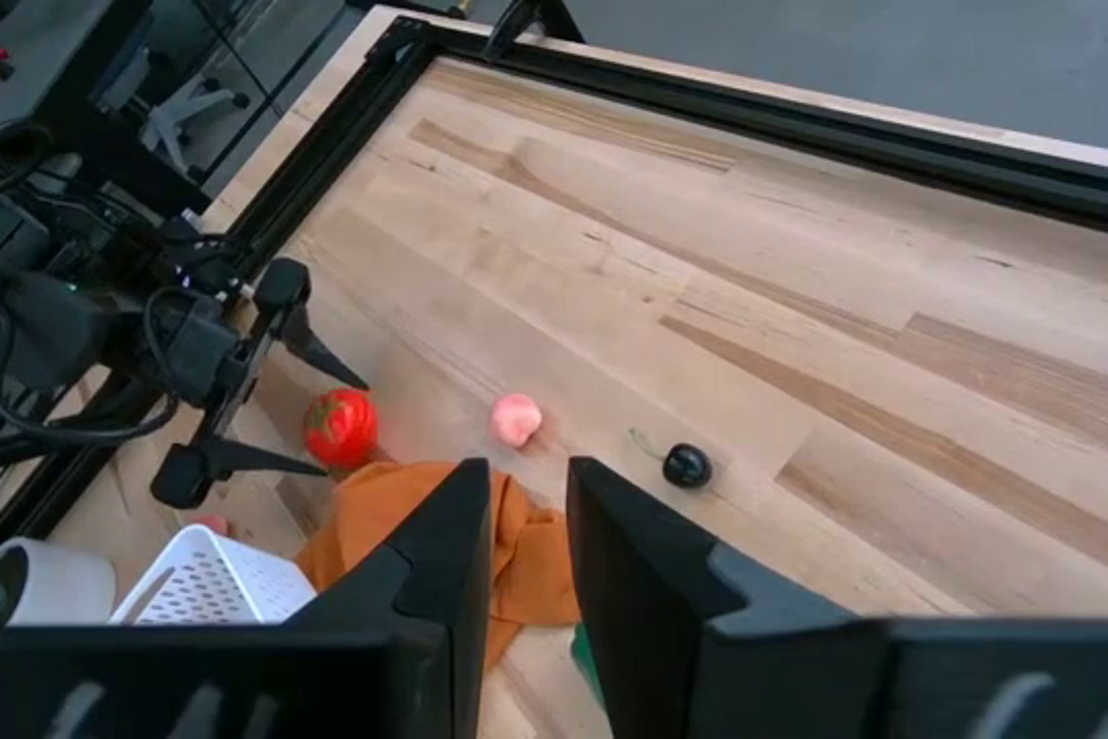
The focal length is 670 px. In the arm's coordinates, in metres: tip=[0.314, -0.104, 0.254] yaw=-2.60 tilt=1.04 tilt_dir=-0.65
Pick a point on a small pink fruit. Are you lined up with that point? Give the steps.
Small pink fruit: pixel (516, 413)
Going straight down, the gripper lands at: (805, 680)
Error right in the image ≈ -0.127 m
Error up in the image ≈ 0.160 m
Image right, in the arm's axes = (cos(yaw), sin(yaw)) = (cos(-2.60), sin(-2.60)) = (-0.857, -0.516)
Image up, in the arm's axes = (-sin(yaw), cos(yaw)) = (0.516, -0.857)
Move = error right * image right + error up * image up = -0.127 * (-0.857, -0.516) + 0.160 * (0.516, -0.857) = (0.191, -0.072) m
Target = tip + move = (0.314, -0.104) + (0.191, -0.072) = (0.505, -0.176) m
Length of the move = sqrt(0.191^2 + (-0.072)^2) = 0.204 m
Lined up (within 0.02 m)? 0.204 >= 0.02, so no
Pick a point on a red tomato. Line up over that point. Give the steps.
Red tomato: pixel (339, 417)
Going straight down, the gripper lands at: (805, 680)
Error right in the image ≈ -0.252 m
Error up in the image ≈ 0.180 m
Image right, in the arm's axes = (cos(yaw), sin(yaw)) = (cos(-2.60), sin(-2.60)) = (-0.857, -0.516)
Image up, in the arm's axes = (-sin(yaw), cos(yaw)) = (0.516, -0.857)
Move = error right * image right + error up * image up = -0.252 * (-0.857, -0.516) + 0.180 * (0.516, -0.857) = (0.309, -0.024) m
Target = tip + move = (0.314, -0.104) + (0.309, -0.024) = (0.623, -0.128) m
Length of the move = sqrt(0.309^2 + (-0.024)^2) = 0.310 m
Lined up already (within 0.02 m)? 0.310 >= 0.02, so no
